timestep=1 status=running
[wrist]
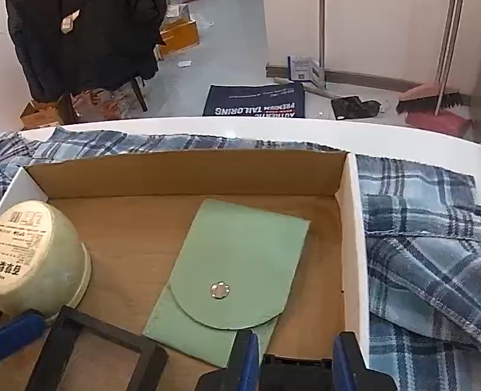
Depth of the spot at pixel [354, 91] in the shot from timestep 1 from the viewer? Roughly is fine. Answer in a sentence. I'd say 156 centimetres.
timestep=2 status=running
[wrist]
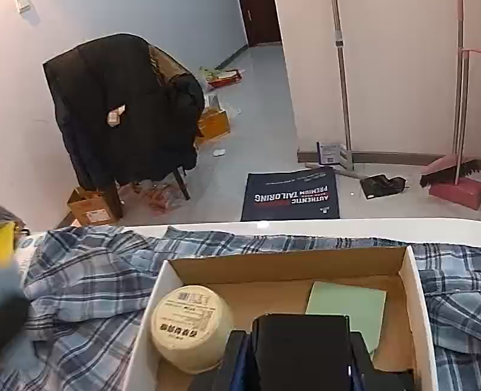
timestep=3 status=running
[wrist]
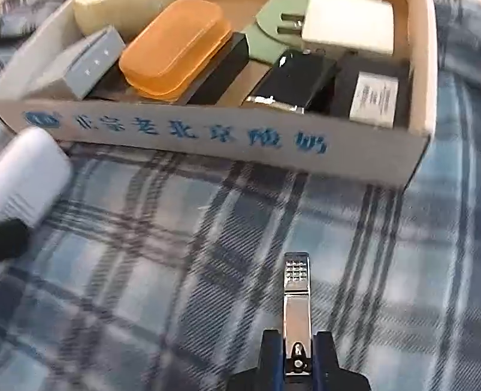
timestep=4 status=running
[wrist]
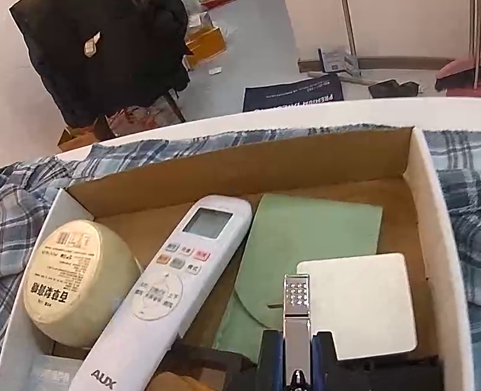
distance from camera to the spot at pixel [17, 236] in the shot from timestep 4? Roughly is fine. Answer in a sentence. Its depth is about 29 centimetres.
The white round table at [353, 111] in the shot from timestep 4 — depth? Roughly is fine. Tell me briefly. Depth: 27 centimetres.
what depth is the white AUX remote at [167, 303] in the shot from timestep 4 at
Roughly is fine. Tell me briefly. Roughly 17 centimetres from the viewpoint.
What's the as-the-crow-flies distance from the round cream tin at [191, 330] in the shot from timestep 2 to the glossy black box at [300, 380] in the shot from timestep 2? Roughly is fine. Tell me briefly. 21 centimetres
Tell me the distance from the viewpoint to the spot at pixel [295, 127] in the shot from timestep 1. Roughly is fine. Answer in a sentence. That's 30 centimetres.
